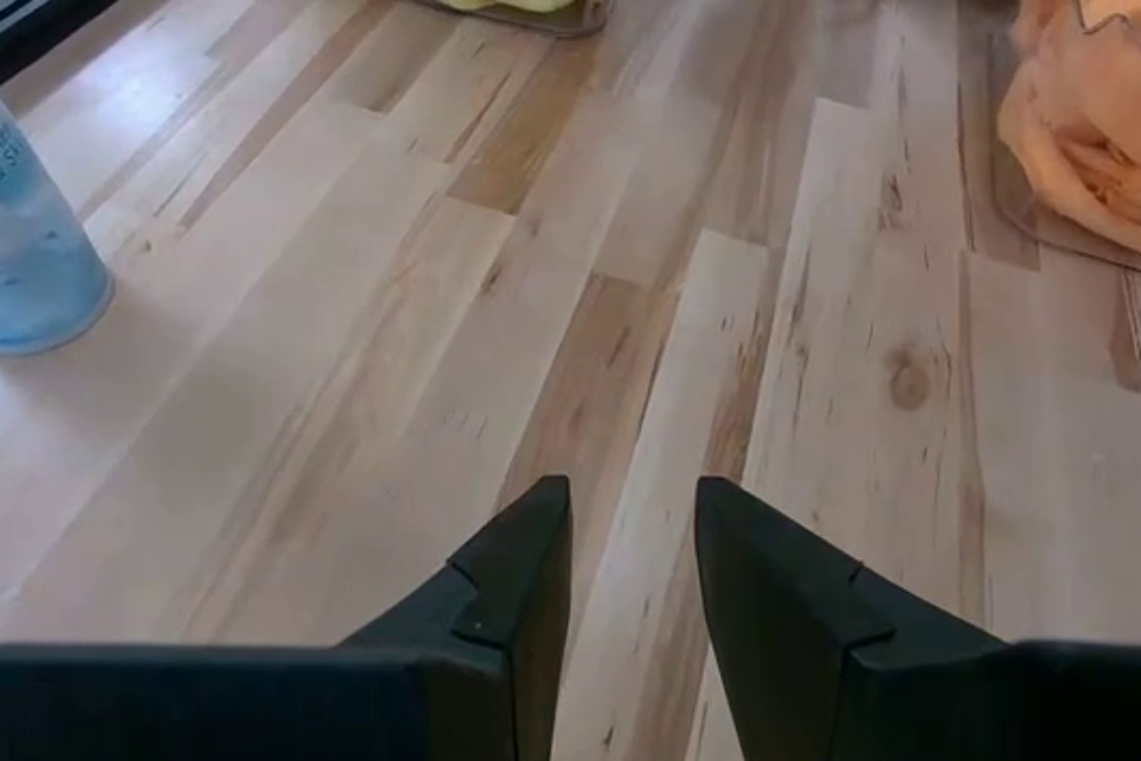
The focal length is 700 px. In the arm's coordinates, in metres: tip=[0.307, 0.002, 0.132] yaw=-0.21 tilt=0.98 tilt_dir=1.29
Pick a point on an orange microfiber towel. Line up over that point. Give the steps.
Orange microfiber towel: at (1127, 121)
Spot straight below the gripper: (566, 708)
Error right in the picture ≈ 0.265 m
Error up in the picture ≈ 0.254 m
Picture right, in the arm's axes = (cos(yaw), sin(yaw)) = (cos(-0.21), sin(-0.21)) = (0.978, -0.208)
Picture up, in the arm's axes = (-sin(yaw), cos(yaw)) = (0.208, 0.978)
Move = error right × picture right + error up × picture up = 0.265 × (0.978, -0.208) + 0.254 × (0.208, 0.978) = (0.312, 0.193) m
Goal = tip + move = (0.307, 0.002) + (0.312, 0.193) = (0.619, 0.195) m
Length of the move = √(0.312² + 0.193²) = 0.367 m
Lined up to begin with (within 0.02 m)? 0.367 ≥ 0.02, so no
